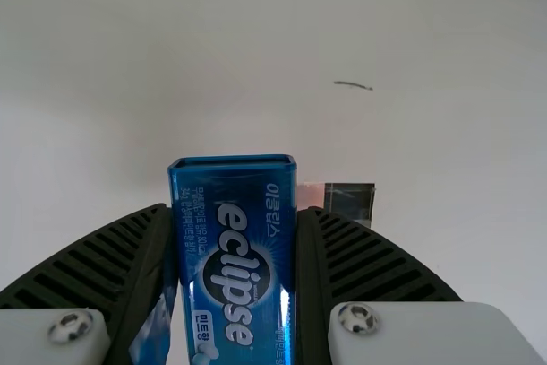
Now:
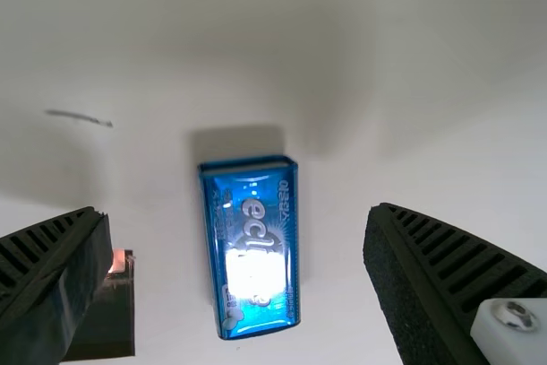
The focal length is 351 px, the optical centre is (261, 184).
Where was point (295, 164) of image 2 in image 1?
moved
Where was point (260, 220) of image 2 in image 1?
moved
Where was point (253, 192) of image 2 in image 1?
moved
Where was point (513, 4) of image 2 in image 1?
out of view
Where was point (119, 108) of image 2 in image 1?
[378, 76]
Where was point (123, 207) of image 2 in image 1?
[373, 149]
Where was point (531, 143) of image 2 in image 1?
out of view
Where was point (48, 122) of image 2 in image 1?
[334, 89]
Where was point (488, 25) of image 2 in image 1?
out of view
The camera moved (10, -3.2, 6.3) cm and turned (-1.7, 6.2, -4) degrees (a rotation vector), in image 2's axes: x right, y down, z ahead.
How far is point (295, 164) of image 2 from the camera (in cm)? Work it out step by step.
Match in image 1: it moved, so can't triangulate
Depth ≈ 14.2 cm
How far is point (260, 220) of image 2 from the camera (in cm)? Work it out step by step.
Match in image 1: it moved, so can't triangulate
Depth ≈ 14.5 cm
